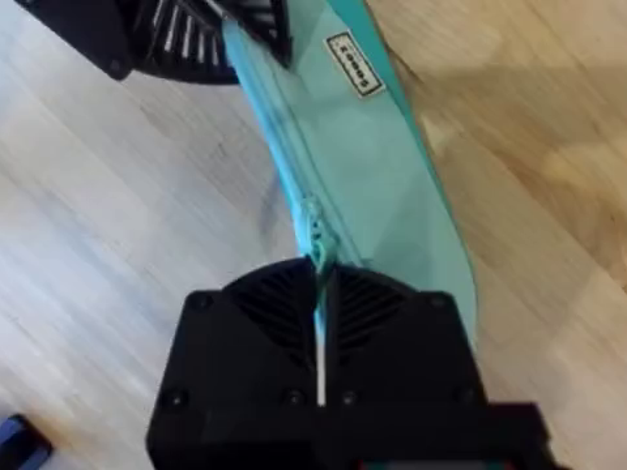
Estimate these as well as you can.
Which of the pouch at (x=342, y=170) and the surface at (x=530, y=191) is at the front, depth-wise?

The pouch at (x=342, y=170).

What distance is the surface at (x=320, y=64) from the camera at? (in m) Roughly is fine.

0.22 m.

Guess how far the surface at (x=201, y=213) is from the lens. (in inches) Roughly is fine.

13 in.

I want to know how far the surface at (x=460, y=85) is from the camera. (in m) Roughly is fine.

0.27 m.

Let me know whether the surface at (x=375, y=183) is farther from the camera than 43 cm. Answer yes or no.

No.

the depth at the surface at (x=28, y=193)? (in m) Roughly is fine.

0.34 m.

